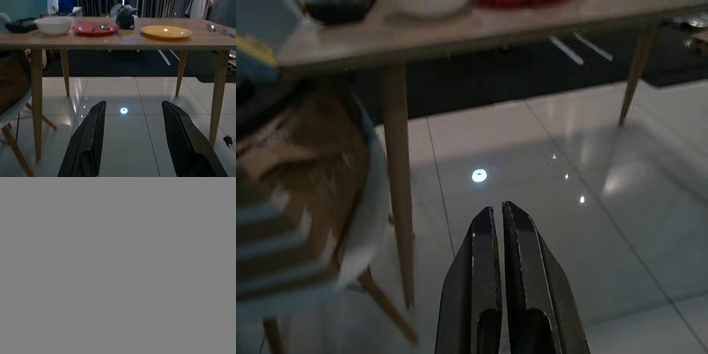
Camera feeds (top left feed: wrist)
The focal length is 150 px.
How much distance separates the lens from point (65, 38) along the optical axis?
59.8 centimetres

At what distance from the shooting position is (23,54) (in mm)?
766

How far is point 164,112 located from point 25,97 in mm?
798

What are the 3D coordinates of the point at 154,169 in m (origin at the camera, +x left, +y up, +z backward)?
(-0.216, -0.489, -0.876)

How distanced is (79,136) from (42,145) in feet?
3.690

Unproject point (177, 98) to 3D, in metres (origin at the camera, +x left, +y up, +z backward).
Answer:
(-0.603, -0.122, -1.515)

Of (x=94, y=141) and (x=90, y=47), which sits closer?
(x=94, y=141)

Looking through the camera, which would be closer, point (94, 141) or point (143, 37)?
point (94, 141)

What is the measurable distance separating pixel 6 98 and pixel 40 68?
0.185 meters

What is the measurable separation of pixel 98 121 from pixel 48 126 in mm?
1235

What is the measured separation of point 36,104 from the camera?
739mm

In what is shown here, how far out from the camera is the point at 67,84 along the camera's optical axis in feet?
4.427

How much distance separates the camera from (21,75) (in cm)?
73.6

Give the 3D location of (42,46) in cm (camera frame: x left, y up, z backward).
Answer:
(26.6, 14.0, -53.6)

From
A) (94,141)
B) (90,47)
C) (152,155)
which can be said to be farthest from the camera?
(152,155)

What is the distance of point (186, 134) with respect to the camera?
2.99 inches

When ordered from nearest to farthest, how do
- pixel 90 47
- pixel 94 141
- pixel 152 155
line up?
pixel 94 141 < pixel 90 47 < pixel 152 155

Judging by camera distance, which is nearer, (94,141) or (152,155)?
(94,141)

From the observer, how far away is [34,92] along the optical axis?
71.2 cm

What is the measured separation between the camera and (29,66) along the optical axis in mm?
797

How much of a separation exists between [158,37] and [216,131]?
2.126ft

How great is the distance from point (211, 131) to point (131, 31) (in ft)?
2.369

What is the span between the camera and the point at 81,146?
0.225 feet
